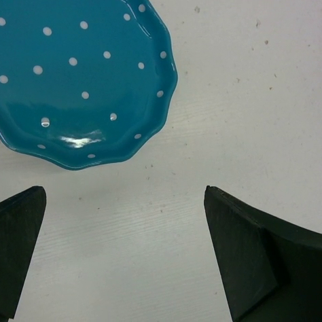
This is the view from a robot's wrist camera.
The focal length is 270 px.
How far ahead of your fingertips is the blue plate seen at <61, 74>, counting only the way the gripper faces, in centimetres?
Approx. 12.7 cm.
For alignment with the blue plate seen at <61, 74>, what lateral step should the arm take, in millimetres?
59 mm left.
